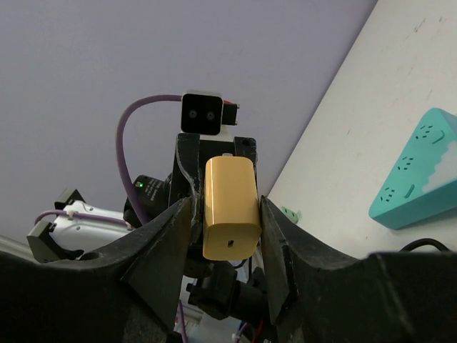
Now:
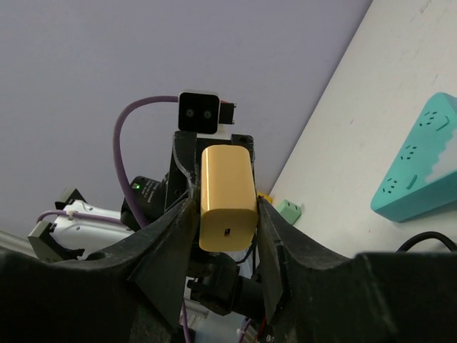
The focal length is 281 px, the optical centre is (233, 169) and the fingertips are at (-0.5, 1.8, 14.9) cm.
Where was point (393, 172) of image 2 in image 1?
[390, 182]
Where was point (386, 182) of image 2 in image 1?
[384, 191]
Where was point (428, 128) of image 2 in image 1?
[424, 141]
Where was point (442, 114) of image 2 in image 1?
[437, 128]
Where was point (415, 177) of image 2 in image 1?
[412, 187]
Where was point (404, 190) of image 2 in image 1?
[402, 199]
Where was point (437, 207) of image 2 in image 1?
[433, 215]
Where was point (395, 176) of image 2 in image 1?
[392, 185]
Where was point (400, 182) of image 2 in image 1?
[398, 191]
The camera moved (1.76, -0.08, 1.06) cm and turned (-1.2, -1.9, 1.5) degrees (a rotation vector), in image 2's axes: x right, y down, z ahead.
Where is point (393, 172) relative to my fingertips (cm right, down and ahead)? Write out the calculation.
In image 1: (390, 182)
Lens distortion: small
With the camera's turn undone = (390, 182) rotated by (1.2, 1.9, -1.5) degrees = (403, 172)
Parallax in x = 403 − 393 = 10 px
Pixels from centre = 403 − 233 = 170 px
Depth = (focal length × move right − pixels from centre × move ahead) ÷ parallax = (281 × 1.76 − 170 × 1.06) ÷ 10 = (494.56 − 180.2) ÷ 10 = 314.36 ÷ 10 = 31.4 cm
Right of the camera = (x − centre x) × depth ÷ focal length = (393 − 233) × 31.4 ÷ 281 = 17.9 cm
Down from the camera = (y − centre y) × depth ÷ focal length = (172 − 169) × 31.4 ÷ 281 = 0.3 cm
From the fingertips = (right, down, depth) − fingertips = (17.9, 0.3, 31.4) − (-0.5, 1.8, 14.9) = (18.4, -1.5, 16.5) cm
If I closed now, would that point be between the fingertips? no
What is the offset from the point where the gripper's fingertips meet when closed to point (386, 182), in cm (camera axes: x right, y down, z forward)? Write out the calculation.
In image 1: (384, 191)
Lens distortion: small
With the camera's turn undone = (384, 191) rotated by (1.2, 1.9, -1.5) degrees = (396, 181)
Parallax in x = 396 − 386 = 10 px
Pixels from centre = 396 − 233 = 163 px
Depth = (focal length × move right − pixels from centre × move ahead) ÷ parallax = (281 × 1.76 − 163 × 1.06) ÷ 10 = (494.56 − 172.78) ÷ 10 = 321.78 ÷ 10 = 32.2 cm
Right of the camera ≈ 17.7 cm
Down from the camera ≈ 1.5 cm
From the fingertips = (right, down, depth) − fingertips = (17.7, 1.5, 32.2) − (-0.5, 1.8, 14.9) = (18.2, -0.3, 17.3) cm
If I closed now, would that point be between the fingertips? no
